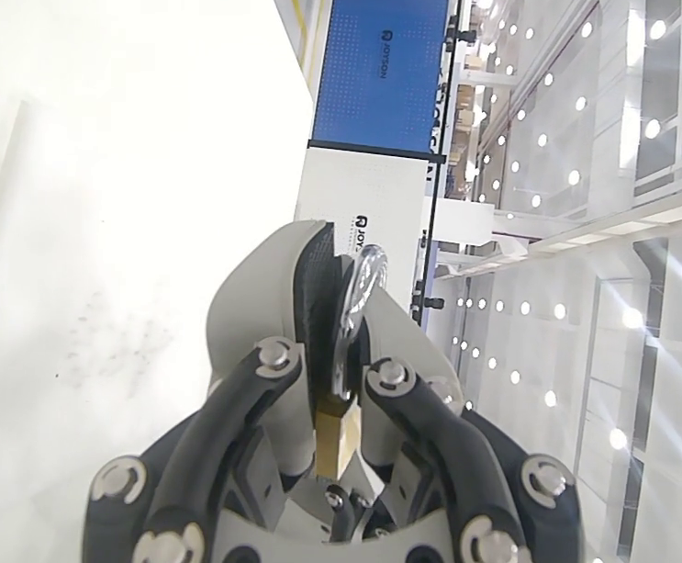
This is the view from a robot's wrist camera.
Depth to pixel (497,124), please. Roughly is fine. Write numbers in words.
eight hundred twenty-six centimetres
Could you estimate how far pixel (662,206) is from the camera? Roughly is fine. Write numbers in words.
five hundred eighty centimetres
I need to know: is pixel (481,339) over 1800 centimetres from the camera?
no
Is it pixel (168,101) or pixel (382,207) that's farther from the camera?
pixel (382,207)
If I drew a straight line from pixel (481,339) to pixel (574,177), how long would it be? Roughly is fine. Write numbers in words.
three hundred sixty centimetres
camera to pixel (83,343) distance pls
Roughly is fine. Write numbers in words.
twenty-seven centimetres
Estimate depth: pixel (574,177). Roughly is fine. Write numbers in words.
seven hundred nine centimetres
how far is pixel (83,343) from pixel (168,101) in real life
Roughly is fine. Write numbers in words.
seventeen centimetres
